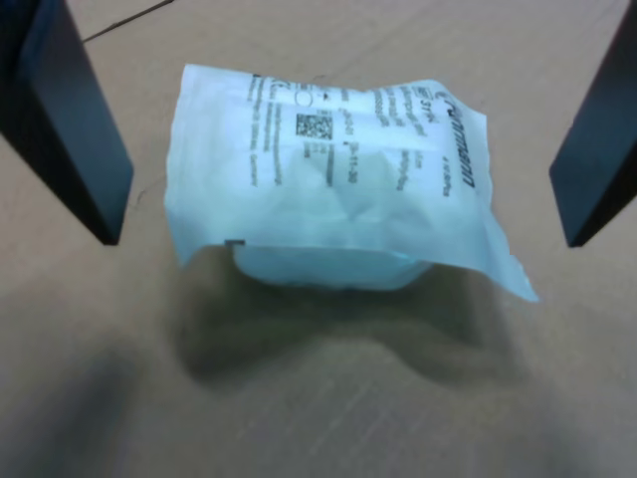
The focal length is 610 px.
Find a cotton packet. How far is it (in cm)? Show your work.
Pixel: (334, 184)
Endpoints: (166, 169), (492, 191)
Size in the image = sqrt((492 - 166)**2 + (191 - 169)**2) = 327 px
Physical size ~ 7.8 cm
Distance from the camera = focal length * physical size / size in the image = 610 * 7.8 / 327 = 14.6 cm
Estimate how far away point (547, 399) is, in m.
0.137
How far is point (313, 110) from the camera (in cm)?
14.9
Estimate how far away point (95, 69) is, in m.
0.212
